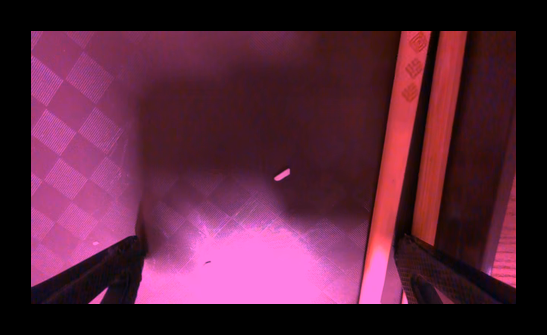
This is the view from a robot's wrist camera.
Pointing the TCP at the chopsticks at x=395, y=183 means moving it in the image up.
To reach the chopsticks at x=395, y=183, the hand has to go right.
